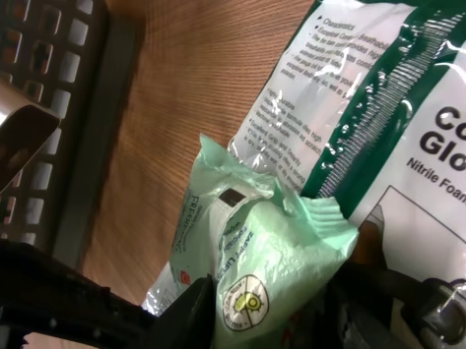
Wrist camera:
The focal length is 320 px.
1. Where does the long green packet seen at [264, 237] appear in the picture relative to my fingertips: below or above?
above
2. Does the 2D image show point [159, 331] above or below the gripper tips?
below
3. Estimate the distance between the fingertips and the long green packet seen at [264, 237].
~2.1 cm
